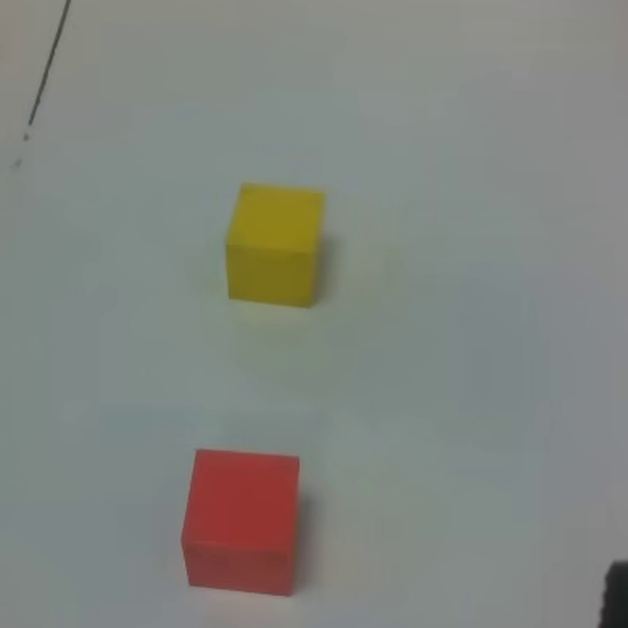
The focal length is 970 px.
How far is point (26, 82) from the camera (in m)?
0.591
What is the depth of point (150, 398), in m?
0.437
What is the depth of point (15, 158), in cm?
54.7
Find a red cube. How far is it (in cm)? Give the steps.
Pixel: (240, 517)
Endpoints: (235, 589), (246, 453)
Span in the image = sqrt((246 - 235)^2 + (589 - 453)^2) = 136 px
Real span: about 5.2 cm
Depth = focal length * real span / span in the image = 970 * 5.2 / 136 = 37.1 cm
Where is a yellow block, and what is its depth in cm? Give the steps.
Pixel: (272, 248)
Endpoints: (267, 301), (279, 187)
Span in the image = sqrt((279 - 267)^2 + (301 - 187)^2) = 115 px
Real span: about 5.4 cm
Depth = focal length * real span / span in the image = 970 * 5.4 / 115 = 45.5 cm
